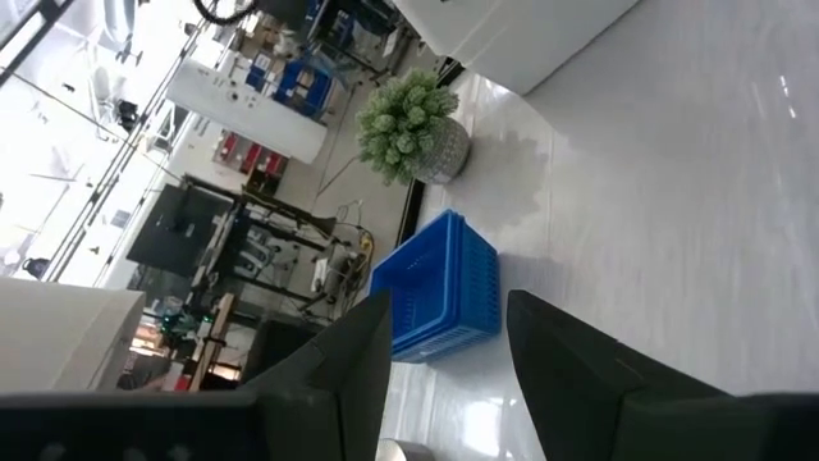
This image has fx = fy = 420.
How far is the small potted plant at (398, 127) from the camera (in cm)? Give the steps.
Actual size ≈ 13.0 cm
Edge pixels: (359, 130), (460, 124)
Size in pixels = √((460 − 359)² + (130 − 124)²) = 101 px
Depth = focal length × actual size / size in pixels = 420 × 13.0 / 101 = 54.1 cm
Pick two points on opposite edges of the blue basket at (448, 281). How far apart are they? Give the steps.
Actual size ≈ 12.1 cm
Edge pixels: (419, 232), (459, 348)
Size in pixels = √((459 − 419)² + (348 − 232)²) = 123 px
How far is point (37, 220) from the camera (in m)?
3.813
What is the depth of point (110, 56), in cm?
414.9
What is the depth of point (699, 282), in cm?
23.9
